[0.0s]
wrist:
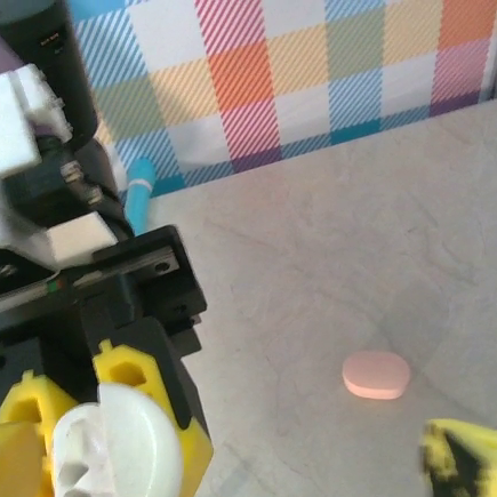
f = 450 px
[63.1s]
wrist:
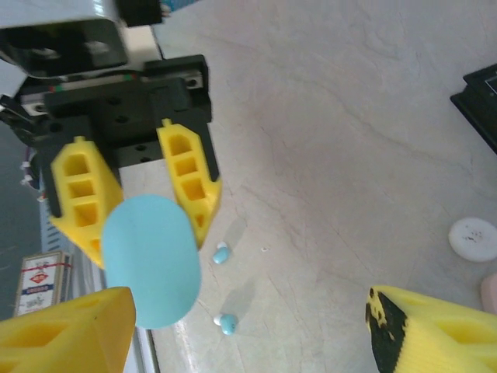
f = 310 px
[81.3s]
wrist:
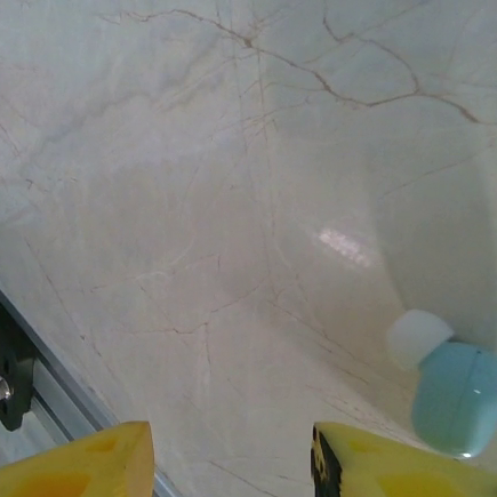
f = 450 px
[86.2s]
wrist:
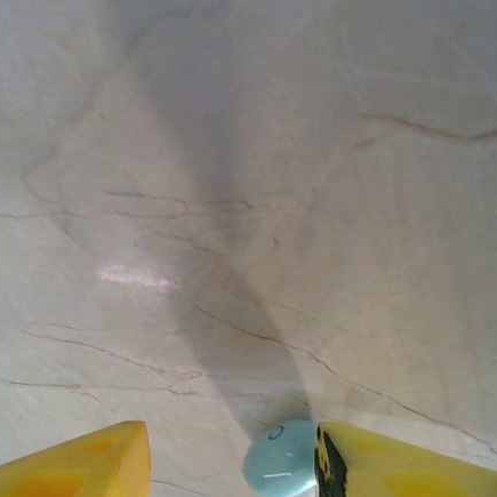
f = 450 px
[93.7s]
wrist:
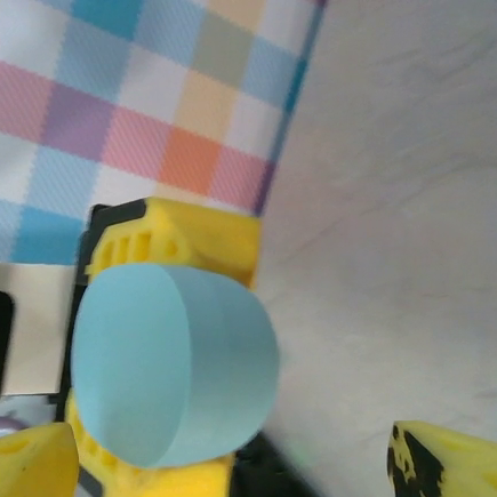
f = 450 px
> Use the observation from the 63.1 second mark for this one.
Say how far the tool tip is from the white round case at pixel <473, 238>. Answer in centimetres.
Approximately 34.0 centimeters.
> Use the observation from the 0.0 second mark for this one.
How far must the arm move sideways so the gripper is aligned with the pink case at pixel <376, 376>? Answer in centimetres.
Right 13.5 centimeters.
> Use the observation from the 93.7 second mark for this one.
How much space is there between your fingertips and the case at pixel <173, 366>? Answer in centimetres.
Approximately 2.6 centimeters.
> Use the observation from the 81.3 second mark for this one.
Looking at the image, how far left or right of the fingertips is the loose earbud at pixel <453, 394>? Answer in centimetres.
Right 3.9 centimeters.
